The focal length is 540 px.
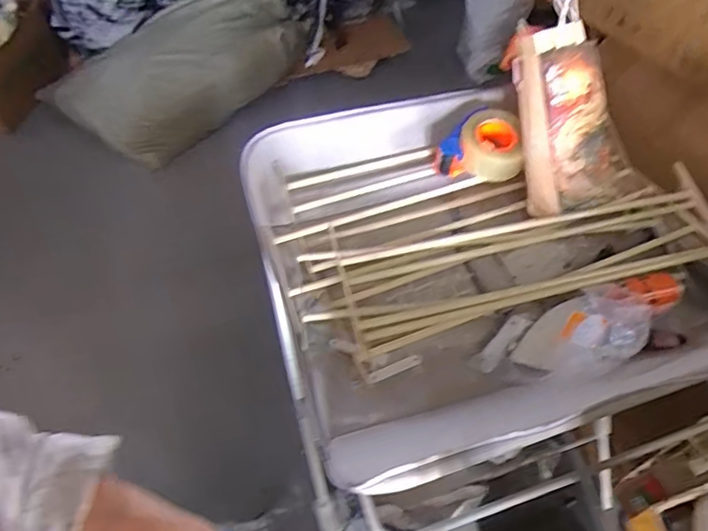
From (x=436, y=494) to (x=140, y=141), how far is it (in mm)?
1883

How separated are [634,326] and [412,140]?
50.4 centimetres

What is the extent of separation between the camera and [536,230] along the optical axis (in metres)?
0.936

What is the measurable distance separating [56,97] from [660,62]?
2430 mm

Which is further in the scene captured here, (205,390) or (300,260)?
(205,390)

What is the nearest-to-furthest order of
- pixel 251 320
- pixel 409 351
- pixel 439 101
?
pixel 409 351
pixel 439 101
pixel 251 320

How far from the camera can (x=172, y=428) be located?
237.6cm

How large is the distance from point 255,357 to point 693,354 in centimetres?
186.9

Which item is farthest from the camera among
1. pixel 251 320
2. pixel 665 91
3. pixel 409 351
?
pixel 251 320

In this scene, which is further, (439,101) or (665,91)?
(665,91)

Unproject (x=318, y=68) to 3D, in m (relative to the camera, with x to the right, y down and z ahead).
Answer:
(-0.157, -0.883, 2.411)

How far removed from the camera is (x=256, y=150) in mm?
947

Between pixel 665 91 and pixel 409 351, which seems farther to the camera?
pixel 665 91

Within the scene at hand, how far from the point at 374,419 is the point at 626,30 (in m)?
1.056

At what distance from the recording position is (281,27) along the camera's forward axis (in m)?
2.174

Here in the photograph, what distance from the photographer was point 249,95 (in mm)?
2252

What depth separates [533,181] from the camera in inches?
37.81

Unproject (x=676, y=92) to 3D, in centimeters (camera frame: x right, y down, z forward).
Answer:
(72.8, -39.0, 120.5)

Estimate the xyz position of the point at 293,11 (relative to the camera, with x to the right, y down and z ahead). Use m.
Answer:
(-0.247, -1.031, 2.184)

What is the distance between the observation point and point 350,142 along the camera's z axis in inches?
39.54

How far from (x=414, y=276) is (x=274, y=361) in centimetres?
157.5

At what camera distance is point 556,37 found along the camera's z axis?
85.9 cm

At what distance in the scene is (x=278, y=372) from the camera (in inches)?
93.11
